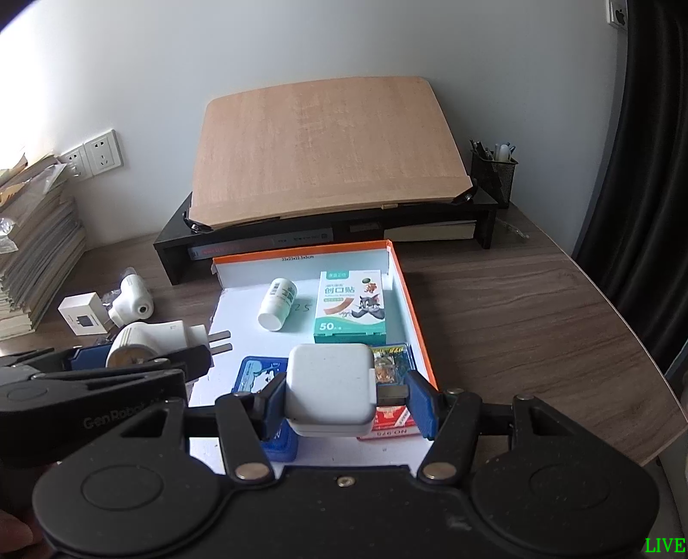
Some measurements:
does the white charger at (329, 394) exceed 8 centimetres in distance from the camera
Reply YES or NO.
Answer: YES
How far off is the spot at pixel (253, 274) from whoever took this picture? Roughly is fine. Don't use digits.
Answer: forty centimetres
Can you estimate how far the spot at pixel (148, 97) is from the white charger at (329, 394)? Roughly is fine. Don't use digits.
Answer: sixty-one centimetres
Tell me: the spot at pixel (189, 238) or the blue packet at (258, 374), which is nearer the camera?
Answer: the blue packet at (258, 374)
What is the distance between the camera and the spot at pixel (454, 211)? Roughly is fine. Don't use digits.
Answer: forty centimetres
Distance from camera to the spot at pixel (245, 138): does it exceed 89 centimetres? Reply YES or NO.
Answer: NO
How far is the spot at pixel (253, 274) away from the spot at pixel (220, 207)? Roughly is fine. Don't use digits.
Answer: ten centimetres
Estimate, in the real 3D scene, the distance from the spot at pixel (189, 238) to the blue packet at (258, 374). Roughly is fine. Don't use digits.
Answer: twenty-three centimetres
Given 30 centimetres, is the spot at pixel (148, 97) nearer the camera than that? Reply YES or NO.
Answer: NO
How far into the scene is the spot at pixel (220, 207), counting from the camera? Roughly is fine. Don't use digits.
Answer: thirty-seven centimetres
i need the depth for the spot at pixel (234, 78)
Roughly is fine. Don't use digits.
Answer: forty-three centimetres
